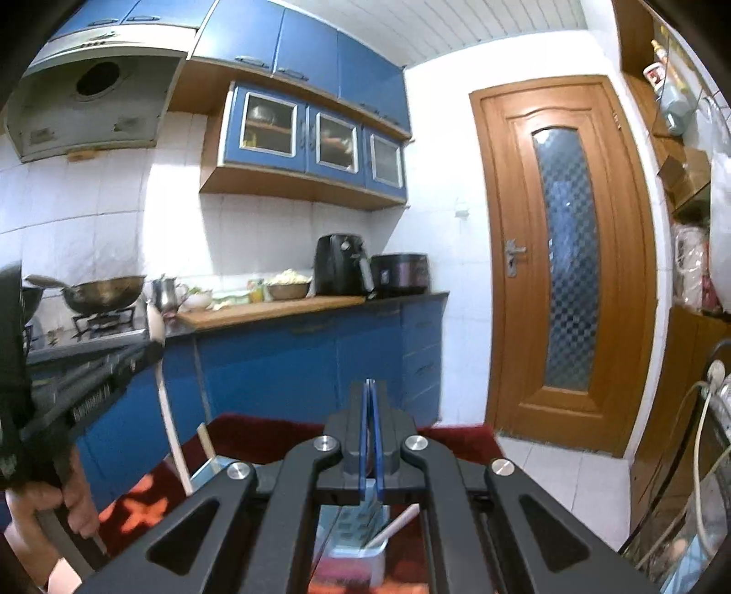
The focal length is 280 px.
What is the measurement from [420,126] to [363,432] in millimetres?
1806

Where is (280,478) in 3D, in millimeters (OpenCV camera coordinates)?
(-22, 42, 62)

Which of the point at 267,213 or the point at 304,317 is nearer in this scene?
the point at 304,317

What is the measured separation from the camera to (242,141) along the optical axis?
0.807 m

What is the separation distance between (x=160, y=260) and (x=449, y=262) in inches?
55.02

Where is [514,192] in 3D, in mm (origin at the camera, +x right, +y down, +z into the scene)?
(726, -609, 1135)

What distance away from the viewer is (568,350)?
3.516 feet

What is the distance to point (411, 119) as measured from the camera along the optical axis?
1.420 metres

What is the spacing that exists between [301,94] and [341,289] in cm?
91.9

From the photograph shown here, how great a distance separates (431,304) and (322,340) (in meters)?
0.702

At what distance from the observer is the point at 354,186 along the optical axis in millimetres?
1231

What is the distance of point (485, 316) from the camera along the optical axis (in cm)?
135.5

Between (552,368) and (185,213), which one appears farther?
(552,368)

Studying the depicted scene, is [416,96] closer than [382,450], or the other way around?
[382,450]

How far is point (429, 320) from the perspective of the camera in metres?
1.406

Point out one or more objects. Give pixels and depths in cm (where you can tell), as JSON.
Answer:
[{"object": "utensil holder", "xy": [352, 535], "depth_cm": 23.4}, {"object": "white handle", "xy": [393, 526], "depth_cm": 17.9}, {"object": "red flowered cloth", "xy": [137, 507]}]

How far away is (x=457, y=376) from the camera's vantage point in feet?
4.935

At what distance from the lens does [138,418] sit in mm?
488
